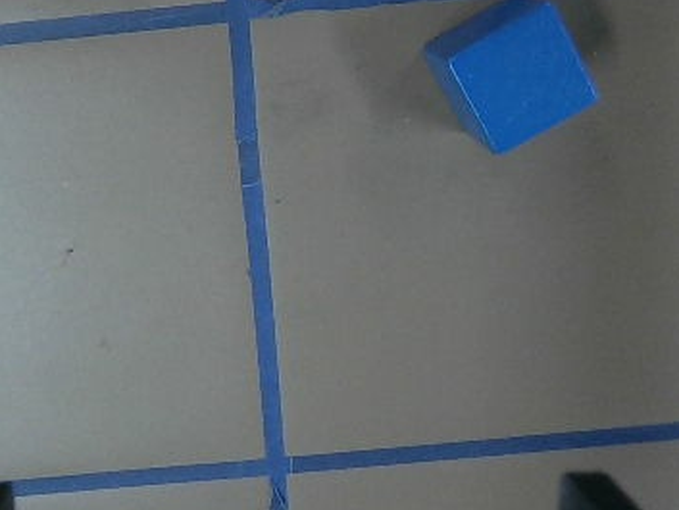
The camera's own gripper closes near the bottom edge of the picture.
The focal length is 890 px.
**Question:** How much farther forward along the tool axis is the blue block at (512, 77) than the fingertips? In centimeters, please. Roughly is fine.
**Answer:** 22 cm

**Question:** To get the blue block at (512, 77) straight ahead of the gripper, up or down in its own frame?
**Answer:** up

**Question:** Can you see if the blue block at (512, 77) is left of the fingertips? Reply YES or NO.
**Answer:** NO

